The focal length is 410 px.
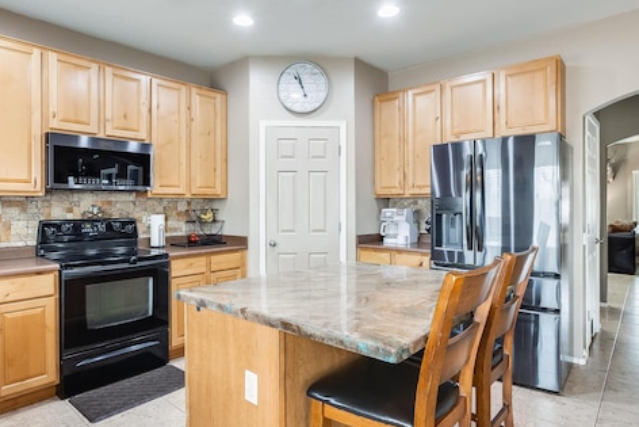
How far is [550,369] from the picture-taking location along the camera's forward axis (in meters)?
2.94

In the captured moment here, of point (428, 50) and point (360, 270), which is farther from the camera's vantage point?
point (428, 50)

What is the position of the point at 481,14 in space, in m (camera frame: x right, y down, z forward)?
(1.26, -1.56, 3.22)

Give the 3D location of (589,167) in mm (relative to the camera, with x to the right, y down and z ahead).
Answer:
(2398, -410, 3692)

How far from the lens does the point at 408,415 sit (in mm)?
1314

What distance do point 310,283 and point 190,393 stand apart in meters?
0.72

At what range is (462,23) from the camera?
3.39m

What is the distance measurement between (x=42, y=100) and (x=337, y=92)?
253 cm

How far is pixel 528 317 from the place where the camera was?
3042 millimetres

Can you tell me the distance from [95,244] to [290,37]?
8.07 ft

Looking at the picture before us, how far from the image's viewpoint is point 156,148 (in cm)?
371

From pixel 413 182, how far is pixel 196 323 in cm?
288

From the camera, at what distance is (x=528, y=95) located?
3.38 meters

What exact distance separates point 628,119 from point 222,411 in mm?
5783

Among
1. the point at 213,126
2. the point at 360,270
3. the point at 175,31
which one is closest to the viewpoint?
the point at 360,270

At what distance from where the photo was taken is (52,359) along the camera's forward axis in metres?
2.72

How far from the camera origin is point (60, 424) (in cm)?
246

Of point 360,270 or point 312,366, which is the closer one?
point 312,366

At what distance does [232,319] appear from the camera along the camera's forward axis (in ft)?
5.30

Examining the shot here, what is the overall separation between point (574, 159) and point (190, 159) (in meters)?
3.42

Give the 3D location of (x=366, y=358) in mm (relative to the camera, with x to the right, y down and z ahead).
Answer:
(204, 639, 1818)

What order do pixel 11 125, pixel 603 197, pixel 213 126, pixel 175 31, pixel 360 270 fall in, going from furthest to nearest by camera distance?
pixel 603 197 > pixel 213 126 > pixel 175 31 > pixel 11 125 > pixel 360 270
